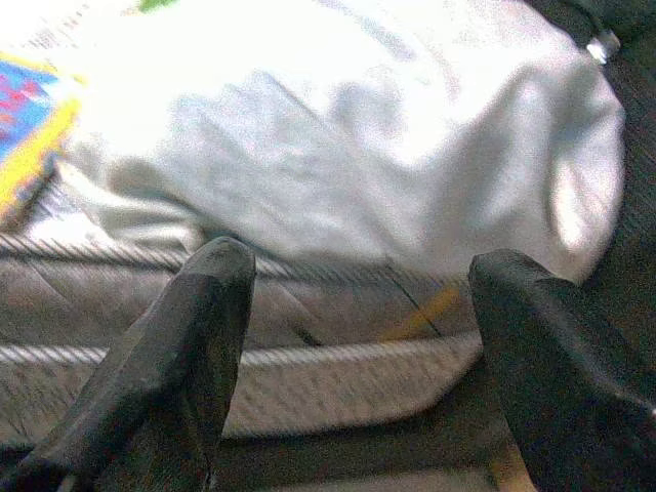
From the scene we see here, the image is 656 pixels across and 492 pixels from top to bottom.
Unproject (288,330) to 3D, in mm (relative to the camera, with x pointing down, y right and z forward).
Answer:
(62, -28, 292)

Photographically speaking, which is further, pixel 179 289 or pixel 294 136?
pixel 294 136

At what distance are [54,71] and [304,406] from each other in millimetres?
371

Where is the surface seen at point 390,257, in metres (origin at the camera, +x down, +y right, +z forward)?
(0.010, 0.039, 0.264)

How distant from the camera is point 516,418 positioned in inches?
3.16

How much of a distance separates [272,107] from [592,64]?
20.0 cm

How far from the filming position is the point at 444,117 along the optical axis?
9.15 inches

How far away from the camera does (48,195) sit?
10.45 inches

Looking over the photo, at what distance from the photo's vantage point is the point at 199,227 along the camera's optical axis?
25.6 cm

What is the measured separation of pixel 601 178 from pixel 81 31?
1.645 ft

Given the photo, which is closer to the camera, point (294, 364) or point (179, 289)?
point (179, 289)

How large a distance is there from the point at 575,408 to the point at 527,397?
0.014 m

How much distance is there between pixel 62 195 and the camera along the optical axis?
10.53 inches

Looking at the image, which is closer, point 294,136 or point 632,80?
point 294,136

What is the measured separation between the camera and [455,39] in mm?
247

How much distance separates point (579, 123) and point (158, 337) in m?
0.284

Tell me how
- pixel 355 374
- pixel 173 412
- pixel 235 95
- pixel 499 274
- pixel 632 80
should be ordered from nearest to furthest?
1. pixel 173 412
2. pixel 499 274
3. pixel 235 95
4. pixel 632 80
5. pixel 355 374

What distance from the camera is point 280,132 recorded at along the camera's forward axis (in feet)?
0.752

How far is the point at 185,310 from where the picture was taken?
2.63 inches

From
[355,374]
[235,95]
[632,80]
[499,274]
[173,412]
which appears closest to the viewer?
[173,412]

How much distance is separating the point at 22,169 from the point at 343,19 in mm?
221

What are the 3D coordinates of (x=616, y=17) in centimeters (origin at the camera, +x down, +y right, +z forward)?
(-16.0, 20.5, 30.1)

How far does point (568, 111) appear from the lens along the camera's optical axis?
251mm
